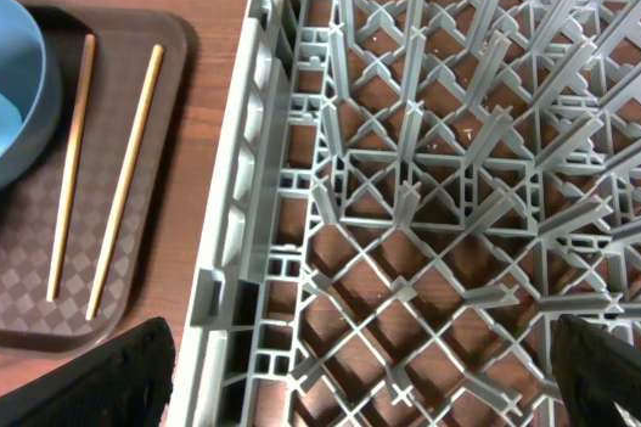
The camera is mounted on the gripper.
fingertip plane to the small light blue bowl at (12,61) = 0.307 m.
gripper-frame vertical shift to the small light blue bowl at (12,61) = Up: 0.043 m.
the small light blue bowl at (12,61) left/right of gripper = Left.
